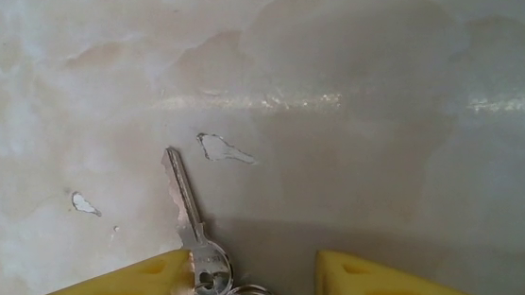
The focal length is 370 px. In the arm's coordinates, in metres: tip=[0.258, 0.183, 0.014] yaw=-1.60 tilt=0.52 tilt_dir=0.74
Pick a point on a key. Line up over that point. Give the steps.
Key: at (214, 275)
Where the gripper would land: (261, 258)
Gap right in the picture ≈ -0.013 m
Gap up in the picture ≈ -0.007 m
Picture right, in the arm's axes = (cos(yaw), sin(yaw)) = (cos(-1.60), sin(-1.60)) = (-0.029, -1.000)
Picture up, in the arm's axes = (-sin(yaw), cos(yaw)) = (1.000, -0.029)
Move = gap right × picture right + gap up × picture up = -0.013 × (-0.029, -1.000) + (-0.007) × (1.000, -0.029) = (-0.007, 0.013) m
Goal = tip + move = (0.258, 0.183) + (-0.007, 0.013) = (0.251, 0.196) m
Length of the move = √((-0.007)² + 0.013²) = 0.015 m
Lined up before the move (within 0.02 m)? 0.015 < 0.02, so yes
